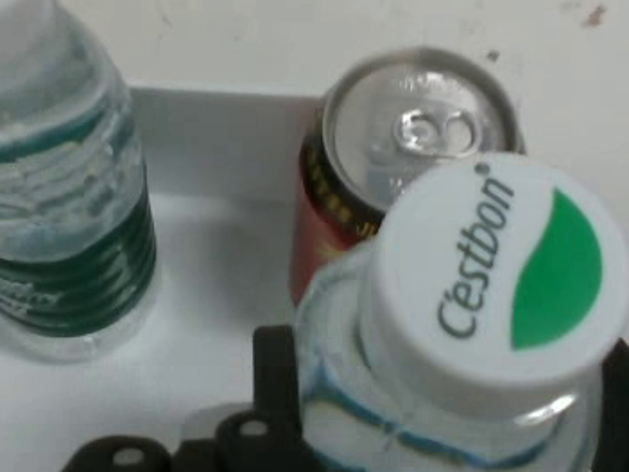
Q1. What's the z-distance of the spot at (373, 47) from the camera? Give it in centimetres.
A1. 45.0

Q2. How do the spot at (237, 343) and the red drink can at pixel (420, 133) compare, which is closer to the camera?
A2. red drink can at pixel (420, 133)

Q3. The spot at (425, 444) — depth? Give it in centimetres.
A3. 16.1

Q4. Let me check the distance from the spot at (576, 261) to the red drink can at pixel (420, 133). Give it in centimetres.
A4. 14.8

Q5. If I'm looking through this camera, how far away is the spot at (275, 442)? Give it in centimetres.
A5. 14.1

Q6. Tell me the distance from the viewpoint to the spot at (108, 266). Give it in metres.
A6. 0.317

